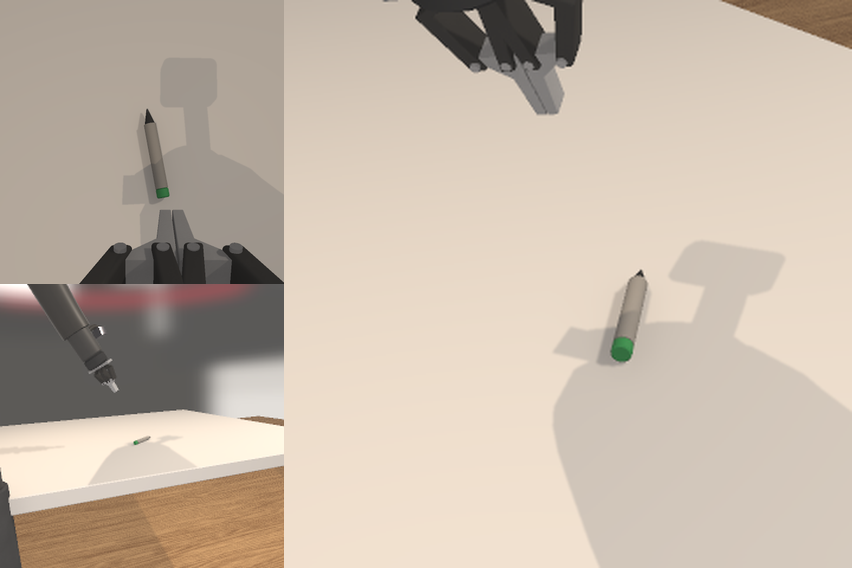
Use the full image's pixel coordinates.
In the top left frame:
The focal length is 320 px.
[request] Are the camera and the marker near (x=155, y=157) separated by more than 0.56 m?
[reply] No.
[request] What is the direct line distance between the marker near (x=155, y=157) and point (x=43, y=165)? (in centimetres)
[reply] That's roughly 10.2 cm.
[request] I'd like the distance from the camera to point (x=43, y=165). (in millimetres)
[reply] Approximately 293 mm.
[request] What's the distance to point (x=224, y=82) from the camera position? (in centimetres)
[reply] Close to 35.1 cm.
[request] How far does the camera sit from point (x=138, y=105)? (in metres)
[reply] Depth: 0.325 m.
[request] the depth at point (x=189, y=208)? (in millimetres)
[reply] About 311 mm.
